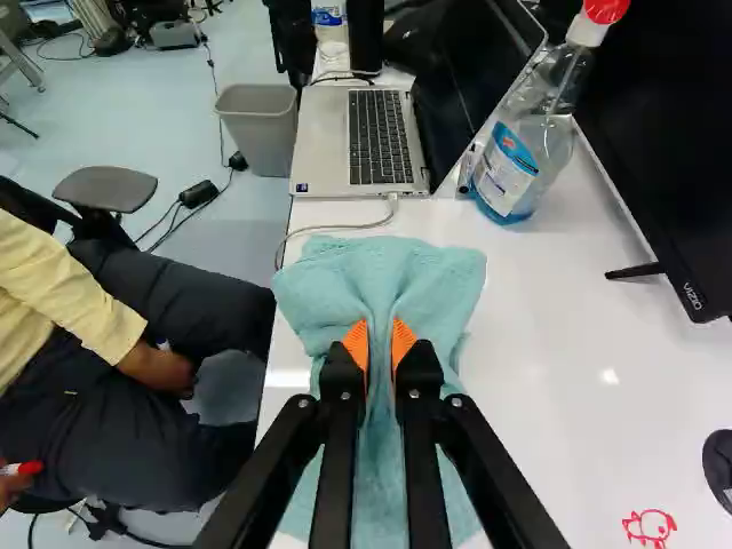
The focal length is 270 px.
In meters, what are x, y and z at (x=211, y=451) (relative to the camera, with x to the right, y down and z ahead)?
(-0.316, 0.316, 0.517)

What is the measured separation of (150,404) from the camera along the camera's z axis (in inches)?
18.56

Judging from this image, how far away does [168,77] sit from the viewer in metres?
2.09

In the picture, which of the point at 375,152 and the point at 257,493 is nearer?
the point at 257,493

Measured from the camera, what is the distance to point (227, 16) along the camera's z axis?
2.69 m

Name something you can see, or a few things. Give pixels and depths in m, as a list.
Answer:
- red doodle [650, 526]: 0.240 m
- green towel [430, 275]: 0.216 m

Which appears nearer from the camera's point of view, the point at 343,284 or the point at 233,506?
the point at 233,506

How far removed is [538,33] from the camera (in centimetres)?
26.9

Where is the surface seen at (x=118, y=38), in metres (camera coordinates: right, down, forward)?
(-2.280, -2.185, 2.279)

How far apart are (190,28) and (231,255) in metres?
2.37

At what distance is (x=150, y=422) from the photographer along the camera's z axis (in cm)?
45.6

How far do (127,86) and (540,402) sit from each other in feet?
10.47

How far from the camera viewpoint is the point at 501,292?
358mm

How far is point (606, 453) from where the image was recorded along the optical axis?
27.0cm

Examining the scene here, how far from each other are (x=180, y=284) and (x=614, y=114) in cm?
81.1

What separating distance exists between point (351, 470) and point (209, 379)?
1.16 metres

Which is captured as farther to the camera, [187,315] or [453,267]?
[187,315]

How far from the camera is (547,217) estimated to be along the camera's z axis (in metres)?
0.42
